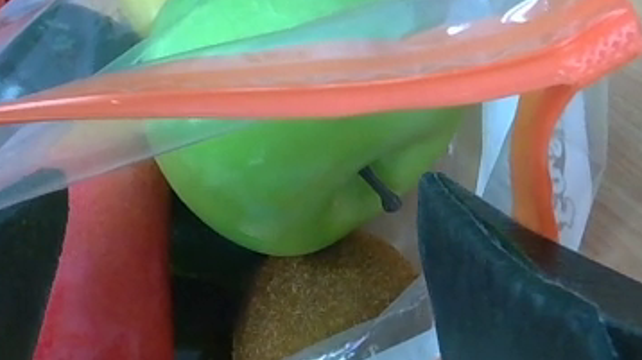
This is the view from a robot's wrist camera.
fingers to the orange zip strip at column 293, row 94 how far
A. 4.2 cm
B. 29.6 cm
C. 8.0 cm
D. 15.4 cm
Answer: A.
